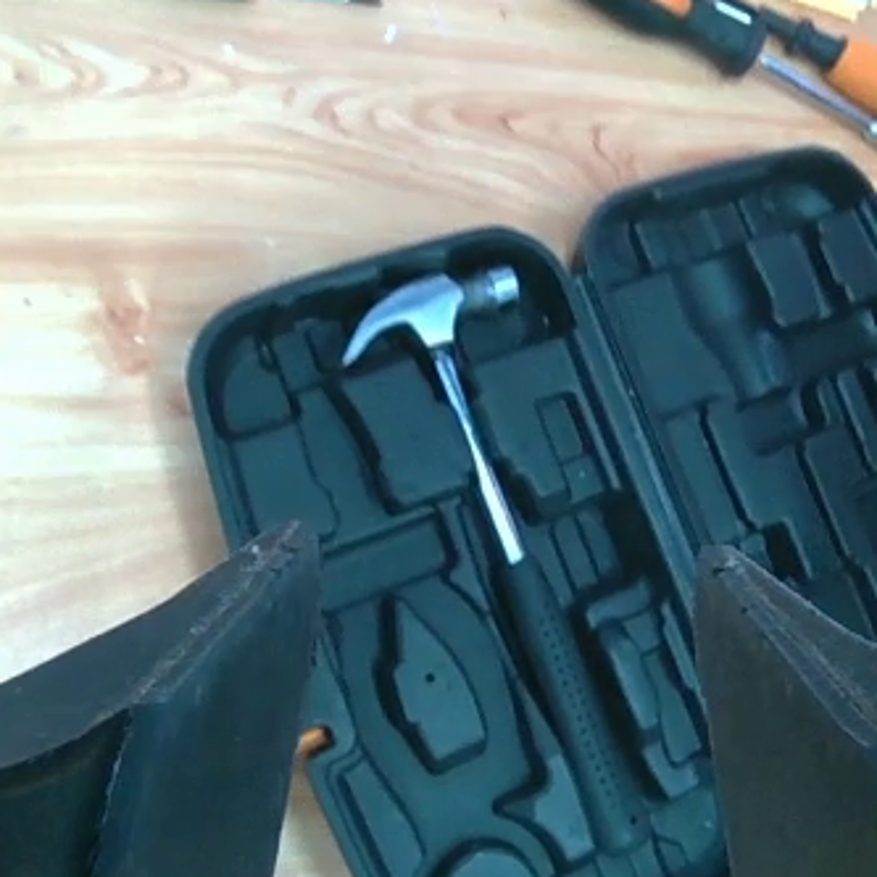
<question>If you push the case at (x=730, y=383) toward the centre of the photo, on which side of it are you, right or left?
A) left B) right</question>
<answer>B</answer>
<question>If the photo were flipped vertically, which side would the case at (x=730, y=383) be on, right or left?
A) right B) left</question>
<answer>A</answer>
